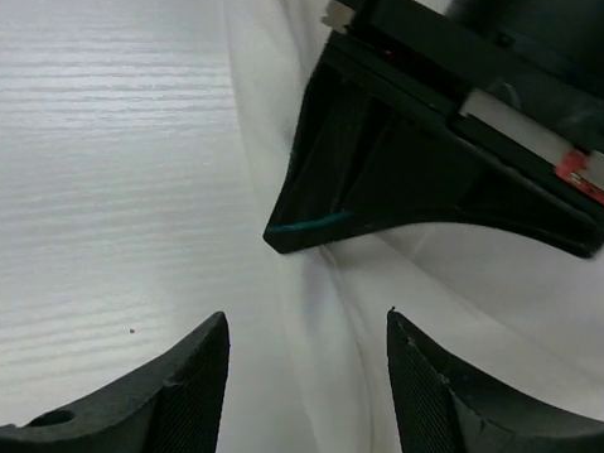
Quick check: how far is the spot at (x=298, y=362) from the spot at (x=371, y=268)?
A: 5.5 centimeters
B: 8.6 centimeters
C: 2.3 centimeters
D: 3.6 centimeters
A
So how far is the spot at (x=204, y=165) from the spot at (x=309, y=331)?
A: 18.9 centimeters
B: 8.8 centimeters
B
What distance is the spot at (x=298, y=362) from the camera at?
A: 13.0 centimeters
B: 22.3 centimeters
B
